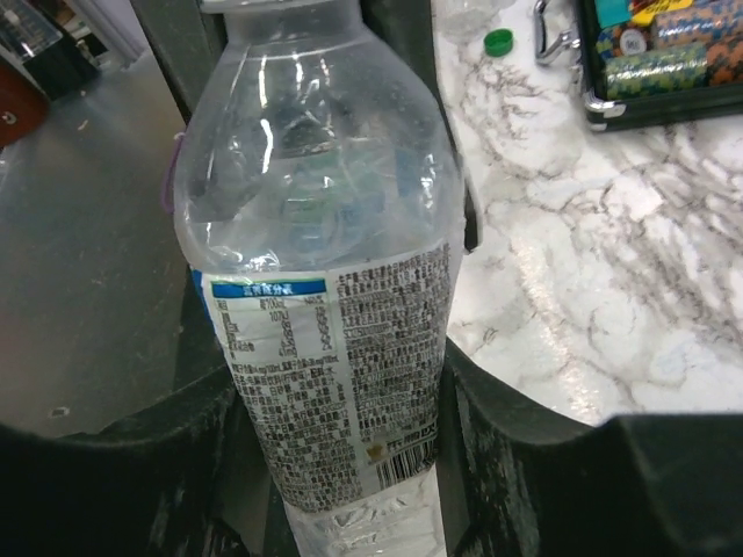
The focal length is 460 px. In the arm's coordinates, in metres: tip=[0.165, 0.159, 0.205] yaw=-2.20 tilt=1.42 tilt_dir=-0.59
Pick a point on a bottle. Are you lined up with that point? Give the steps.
Bottle: pixel (320, 186)
Going straight down, the gripper lands at: (356, 341)
Gap right in the picture ≈ 0.023 m (as if seen from straight overhead; perspective puts the point's pixel left of the landing spot)
Gap up in the picture ≈ -0.007 m (as if seen from straight overhead; perspective puts the point's pixel above the landing spot)
Picture right, in the arm's axes = (cos(yaw), sin(yaw)) = (cos(-2.20), sin(-2.20)) = (-0.589, -0.808)
Picture up, in the arm's axes = (-sin(yaw), cos(yaw)) = (0.808, -0.589)
Move = gap right × picture right + gap up × picture up = 0.023 × (-0.589, -0.808) + (-0.007) × (0.808, -0.589) = (-0.019, -0.014) m
Target = tip + move = (0.165, 0.159) + (-0.019, -0.014) = (0.146, 0.145) m
Length of the move = √((-0.019)² + (-0.014)²) = 0.024 m
Lined up (within 0.02 m)? 0.024 ≥ 0.02, so no
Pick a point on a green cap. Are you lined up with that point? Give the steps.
Green cap: pixel (499, 41)
Going straight down, the gripper lands at: (356, 341)
Gap right in the picture ≈ 0.094 m
Gap up in the picture ≈ 0.402 m
Picture right, in the arm's axes = (cos(yaw), sin(yaw)) = (cos(-2.20), sin(-2.20)) = (-0.589, -0.808)
Picture up, in the arm's axes = (-sin(yaw), cos(yaw)) = (0.808, -0.589)
Move = gap right × picture right + gap up × picture up = 0.094 × (-0.589, -0.808) + 0.402 × (0.808, -0.589) = (0.269, -0.313) m
Target = tip + move = (0.165, 0.159) + (0.269, -0.313) = (0.434, -0.154) m
Length of the move = √(0.269² + (-0.313)²) = 0.413 m
Lined up (within 0.02 m)? 0.413 ≥ 0.02, so no
